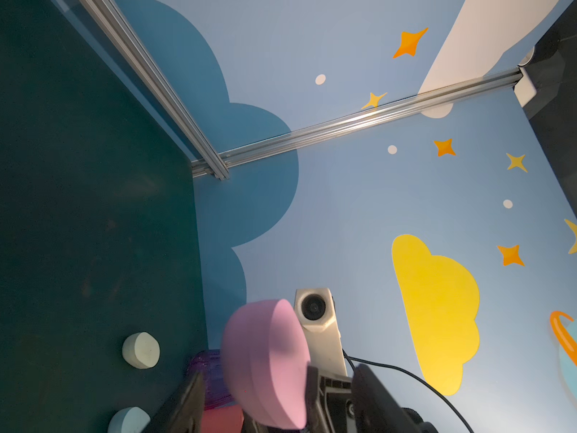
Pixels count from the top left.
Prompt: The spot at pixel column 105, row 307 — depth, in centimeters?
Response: 31.3cm

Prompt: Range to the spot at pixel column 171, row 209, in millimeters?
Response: 550mm

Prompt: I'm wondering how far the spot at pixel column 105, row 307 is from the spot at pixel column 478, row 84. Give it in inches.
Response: 38.0in

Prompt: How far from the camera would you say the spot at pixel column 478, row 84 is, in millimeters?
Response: 714mm

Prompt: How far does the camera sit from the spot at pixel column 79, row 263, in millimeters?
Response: 294mm

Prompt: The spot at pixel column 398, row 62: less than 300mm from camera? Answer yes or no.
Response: No

